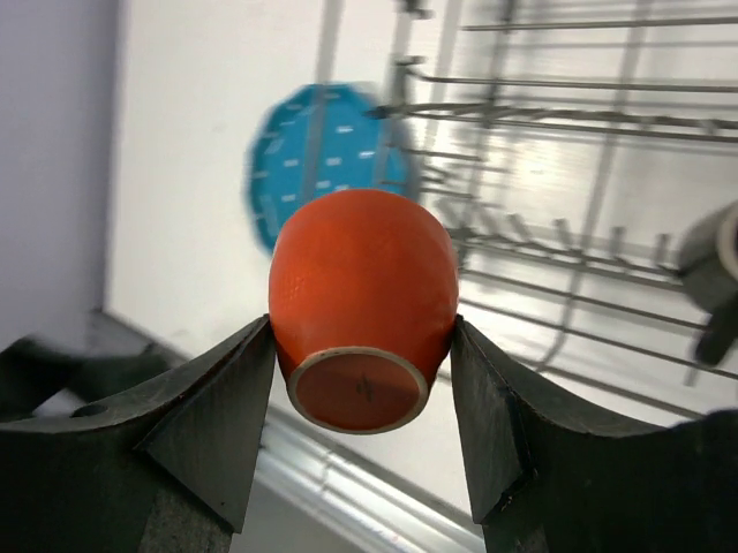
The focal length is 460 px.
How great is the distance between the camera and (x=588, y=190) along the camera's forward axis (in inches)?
13.67

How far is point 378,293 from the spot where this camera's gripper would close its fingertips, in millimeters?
34

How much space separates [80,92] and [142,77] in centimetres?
10.3

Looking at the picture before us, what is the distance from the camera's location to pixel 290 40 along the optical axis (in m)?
0.483

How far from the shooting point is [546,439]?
0.213 ft

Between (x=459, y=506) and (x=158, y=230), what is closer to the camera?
(x=459, y=506)

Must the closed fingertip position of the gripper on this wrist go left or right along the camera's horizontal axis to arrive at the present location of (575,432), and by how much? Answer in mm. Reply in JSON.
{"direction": "right", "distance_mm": 32}

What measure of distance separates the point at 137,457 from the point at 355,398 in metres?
0.066

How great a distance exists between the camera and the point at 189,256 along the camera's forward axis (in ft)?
1.992

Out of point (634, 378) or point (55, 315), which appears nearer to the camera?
point (634, 378)

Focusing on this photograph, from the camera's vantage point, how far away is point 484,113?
0.380 meters

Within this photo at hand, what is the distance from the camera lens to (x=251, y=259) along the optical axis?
54.6 centimetres

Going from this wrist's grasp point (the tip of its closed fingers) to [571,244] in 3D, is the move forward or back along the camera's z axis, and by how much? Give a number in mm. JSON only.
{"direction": "forward", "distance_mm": 208}

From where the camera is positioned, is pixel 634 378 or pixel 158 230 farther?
pixel 158 230

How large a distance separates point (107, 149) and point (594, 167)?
0.691m

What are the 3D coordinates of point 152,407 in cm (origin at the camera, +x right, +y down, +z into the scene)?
(-3.9, 2.3, 7.8)

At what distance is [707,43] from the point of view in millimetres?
298

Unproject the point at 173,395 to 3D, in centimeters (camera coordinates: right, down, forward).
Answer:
(-3.8, 2.3, 8.5)

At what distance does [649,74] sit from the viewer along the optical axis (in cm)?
31.6

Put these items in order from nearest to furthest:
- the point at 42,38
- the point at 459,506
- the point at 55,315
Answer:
the point at 459,506 < the point at 42,38 < the point at 55,315

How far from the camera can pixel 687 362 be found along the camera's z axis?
0.324 metres

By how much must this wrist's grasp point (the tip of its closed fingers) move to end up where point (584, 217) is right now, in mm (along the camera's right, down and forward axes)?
(165, -63, 201)

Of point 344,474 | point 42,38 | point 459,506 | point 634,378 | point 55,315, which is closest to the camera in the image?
point 634,378

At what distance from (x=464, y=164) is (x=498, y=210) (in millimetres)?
51

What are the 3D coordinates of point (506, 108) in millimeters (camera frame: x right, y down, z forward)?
(106, -136, 371)

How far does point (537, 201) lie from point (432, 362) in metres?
0.281

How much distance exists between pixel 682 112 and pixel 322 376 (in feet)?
1.067
